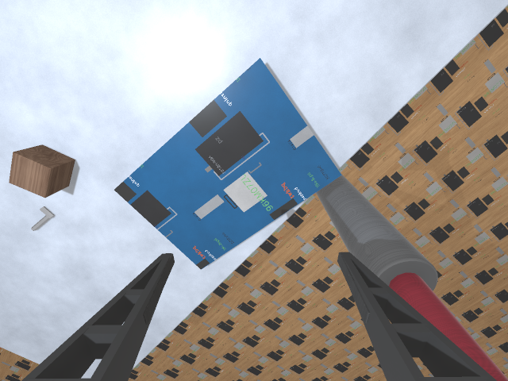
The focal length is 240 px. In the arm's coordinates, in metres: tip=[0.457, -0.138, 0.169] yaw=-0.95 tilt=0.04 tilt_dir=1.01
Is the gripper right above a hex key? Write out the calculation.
Hex key: at (44, 220)
Where the gripper would land: (257, 161)
Offset right in the picture ≈ -0.286 m
Offset up in the picture ≈ -0.083 m
Picture right, in the arm's axes = (cos(yaw), sin(yaw)) = (cos(-0.95), sin(-0.95)) = (0.582, -0.813)
Picture up, in the arm's axes = (-sin(yaw), cos(yaw)) = (0.813, 0.582)
Move = offset right × picture right + offset up × picture up = -0.286 × (0.582, -0.813) + (-0.083) × (0.813, 0.582) = (-0.234, 0.184) m
Target = tip + move = (0.457, -0.138) + (-0.234, 0.184) = (0.223, 0.046) m
Length of the move = √((-0.234)² + 0.184²) = 0.298 m
Lined up (within 0.02 m)? 0.298 ≥ 0.02, so no
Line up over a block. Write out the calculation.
Block: at (40, 170)
Where the gripper would land: (257, 161)
Offset right in the picture ≈ -0.233 m
Offset up in the picture ≈ -0.003 m
Picture right, in the arm's axes = (cos(yaw), sin(yaw)) = (cos(-0.95), sin(-0.95)) = (0.582, -0.813)
Picture up, in the arm's axes = (-sin(yaw), cos(yaw)) = (0.813, 0.582)
Move = offset right × picture right + offset up × picture up = -0.233 × (0.582, -0.813) + (-0.003) × (0.813, 0.582) = (-0.138, 0.188) m
Target = tip + move = (0.457, -0.138) + (-0.138, 0.188) = (0.319, 0.050) m
Length of the move = √((-0.138)² + 0.188²) = 0.233 m
Lined up before moving (within 0.02 m)? 0.233 ≥ 0.02, so no
